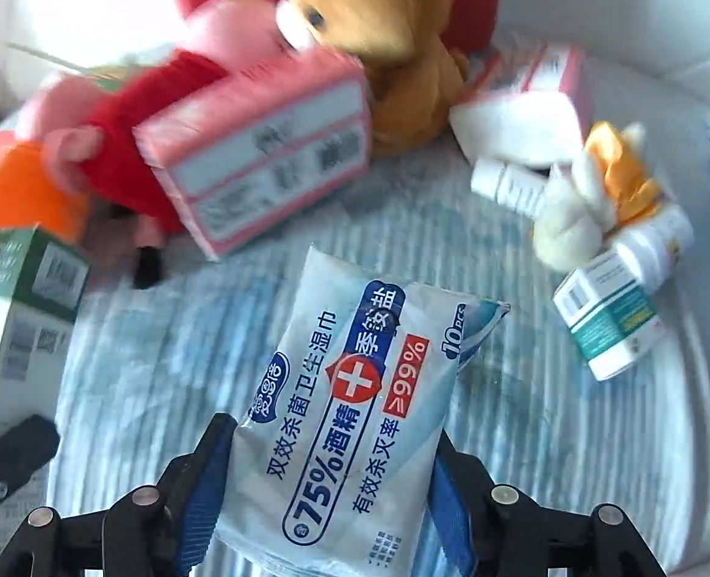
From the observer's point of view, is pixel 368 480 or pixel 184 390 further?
pixel 184 390

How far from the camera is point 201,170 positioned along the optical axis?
0.646ft

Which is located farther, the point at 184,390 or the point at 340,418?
the point at 184,390

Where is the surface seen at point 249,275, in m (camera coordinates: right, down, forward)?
(-0.067, -0.009, 0.235)

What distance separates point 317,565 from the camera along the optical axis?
7.9 centimetres

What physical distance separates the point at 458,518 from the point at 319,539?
1.47 inches

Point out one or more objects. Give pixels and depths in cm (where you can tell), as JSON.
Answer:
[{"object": "pale blue wet-wipe pouch", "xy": [358, 431], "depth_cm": 9.5}, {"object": "teal-and-white box", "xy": [609, 319]}, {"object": "orange bow", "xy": [621, 177]}]

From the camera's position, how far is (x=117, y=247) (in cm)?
25.2

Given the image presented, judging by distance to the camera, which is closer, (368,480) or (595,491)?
(368,480)

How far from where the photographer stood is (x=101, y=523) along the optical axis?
57mm

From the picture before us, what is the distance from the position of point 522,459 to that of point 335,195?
0.209 m

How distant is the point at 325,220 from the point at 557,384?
18.2cm

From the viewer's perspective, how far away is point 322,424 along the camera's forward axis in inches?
3.76

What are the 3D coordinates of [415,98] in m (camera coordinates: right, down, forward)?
(0.045, -0.136, 0.244)

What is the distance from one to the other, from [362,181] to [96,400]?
239mm

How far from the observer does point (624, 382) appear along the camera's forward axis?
0.189 m

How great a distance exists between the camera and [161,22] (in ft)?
1.324

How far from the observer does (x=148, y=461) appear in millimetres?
179
